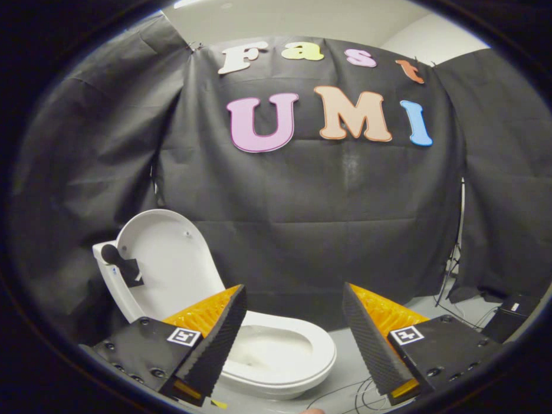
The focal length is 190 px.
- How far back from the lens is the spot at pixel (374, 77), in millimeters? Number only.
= 664
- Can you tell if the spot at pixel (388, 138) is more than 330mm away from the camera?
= Yes
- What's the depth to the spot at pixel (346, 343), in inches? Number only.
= 25.0
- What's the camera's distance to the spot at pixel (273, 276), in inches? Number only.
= 30.9
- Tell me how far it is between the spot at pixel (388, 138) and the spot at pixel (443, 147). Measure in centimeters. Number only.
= 34.2
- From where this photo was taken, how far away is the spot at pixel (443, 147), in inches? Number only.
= 25.5
